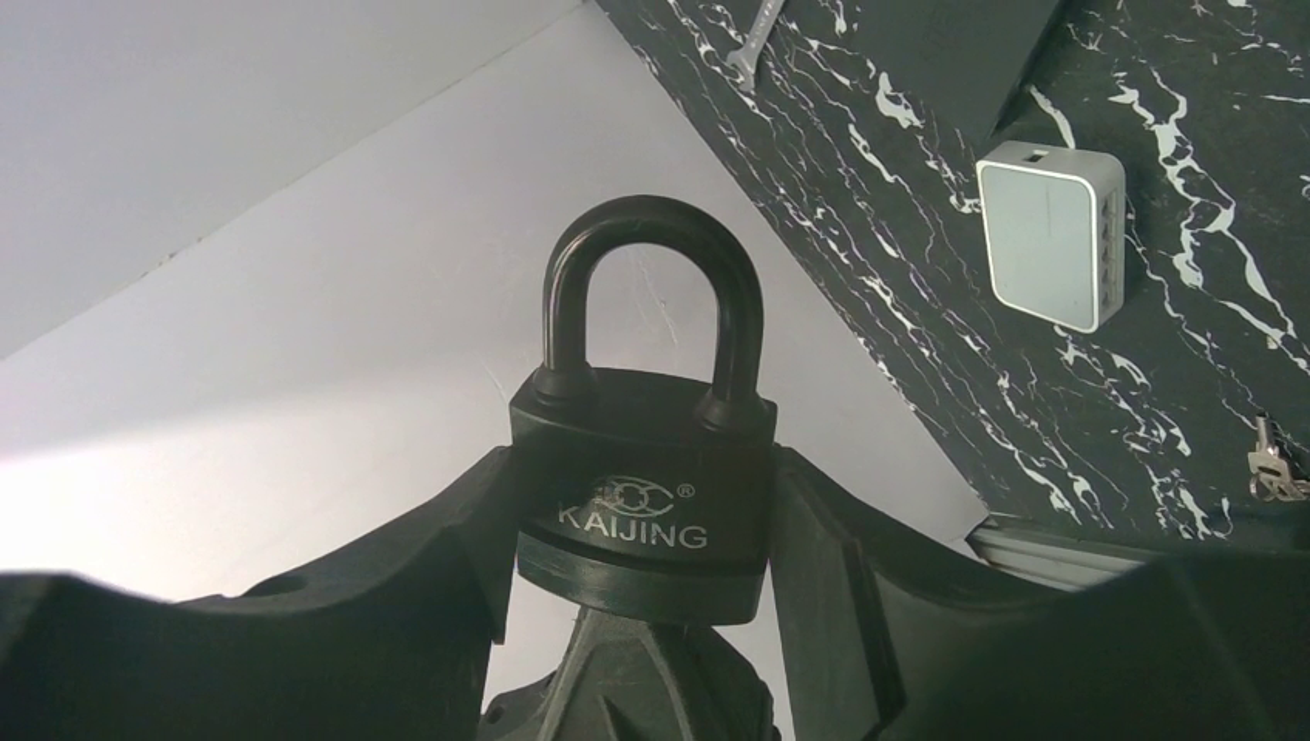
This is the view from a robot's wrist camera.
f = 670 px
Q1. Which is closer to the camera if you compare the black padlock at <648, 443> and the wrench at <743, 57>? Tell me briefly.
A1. That would be the black padlock.

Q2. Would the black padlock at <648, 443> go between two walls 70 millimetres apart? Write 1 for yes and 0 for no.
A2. 1

